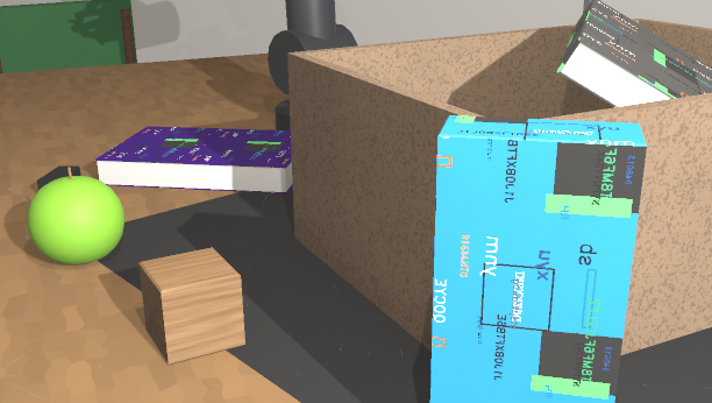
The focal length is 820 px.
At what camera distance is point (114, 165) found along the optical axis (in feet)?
2.967

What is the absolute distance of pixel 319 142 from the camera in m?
0.675

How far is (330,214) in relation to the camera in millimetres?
678

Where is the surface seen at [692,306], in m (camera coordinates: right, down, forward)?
(0.234, 0.073, 0.577)

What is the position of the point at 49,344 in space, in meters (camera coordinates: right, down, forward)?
(-0.218, 0.101, 0.576)

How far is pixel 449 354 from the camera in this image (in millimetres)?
422

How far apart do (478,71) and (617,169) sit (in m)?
0.432

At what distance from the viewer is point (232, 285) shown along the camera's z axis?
553 millimetres

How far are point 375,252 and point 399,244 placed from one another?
0.134ft

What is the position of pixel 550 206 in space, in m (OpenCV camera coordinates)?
(0.090, 0.002, 0.384)

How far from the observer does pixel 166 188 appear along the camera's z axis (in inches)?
35.47

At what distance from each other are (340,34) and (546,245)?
74.9 centimetres

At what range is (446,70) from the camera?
772 mm

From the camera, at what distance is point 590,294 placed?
1.291 ft

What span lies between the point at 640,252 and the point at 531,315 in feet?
0.540

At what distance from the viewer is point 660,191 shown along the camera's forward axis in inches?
20.71
